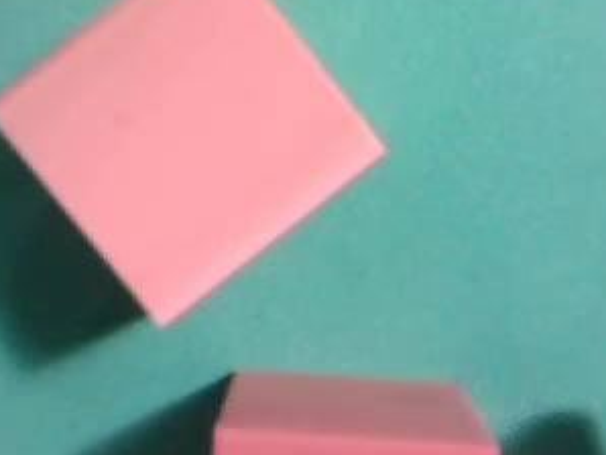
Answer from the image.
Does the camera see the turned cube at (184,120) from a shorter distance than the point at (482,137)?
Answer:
Yes
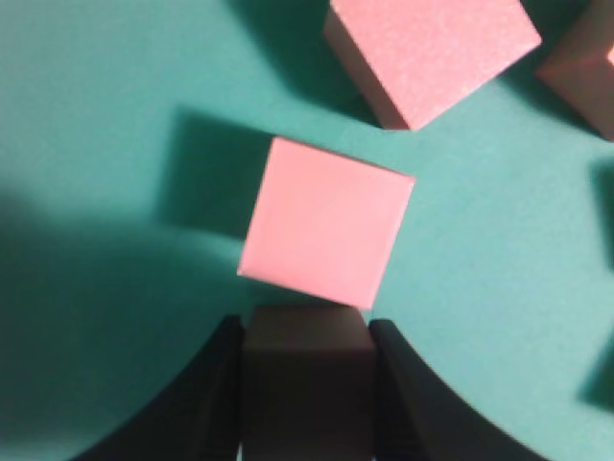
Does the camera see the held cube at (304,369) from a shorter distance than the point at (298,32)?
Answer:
Yes
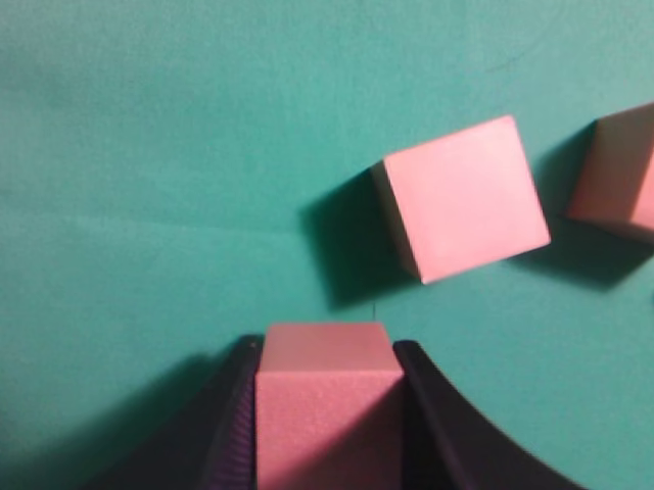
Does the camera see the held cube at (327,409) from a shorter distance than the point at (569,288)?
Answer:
Yes
